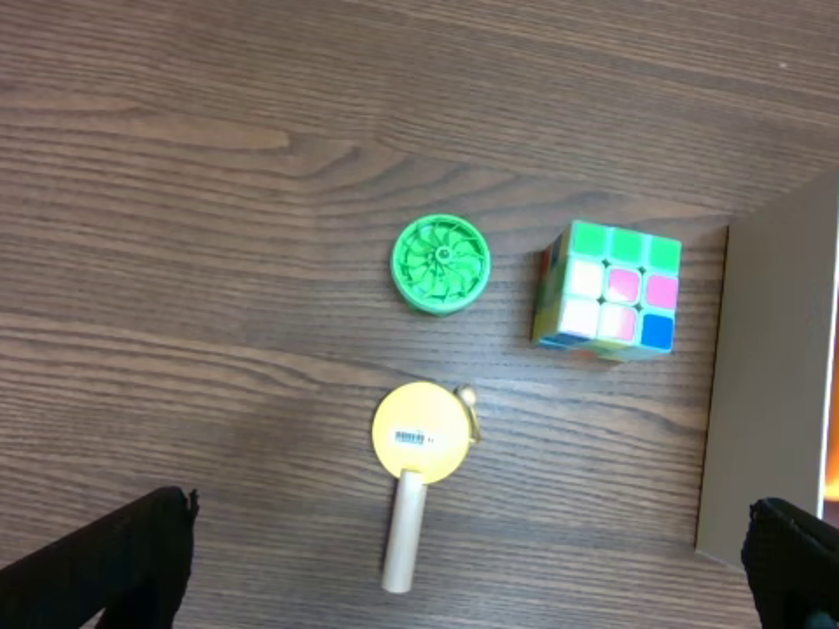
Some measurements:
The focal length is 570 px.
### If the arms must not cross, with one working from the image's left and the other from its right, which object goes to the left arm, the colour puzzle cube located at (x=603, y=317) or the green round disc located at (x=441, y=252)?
the green round disc

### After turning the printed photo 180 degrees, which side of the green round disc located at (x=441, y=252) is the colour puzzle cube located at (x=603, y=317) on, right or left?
left

